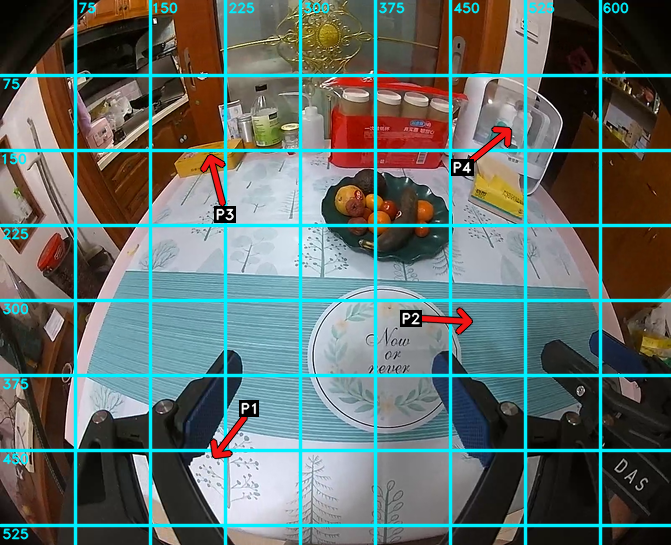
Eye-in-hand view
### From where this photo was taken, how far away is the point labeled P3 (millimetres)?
Looks like 553 mm.

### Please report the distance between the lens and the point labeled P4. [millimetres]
Roughly 465 mm from the viewpoint.

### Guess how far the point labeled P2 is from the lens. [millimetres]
I'd estimate 342 mm.

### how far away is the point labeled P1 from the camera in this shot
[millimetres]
It's roughly 237 mm from the lens.

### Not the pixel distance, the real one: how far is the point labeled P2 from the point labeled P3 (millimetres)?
I'd say 678 mm.

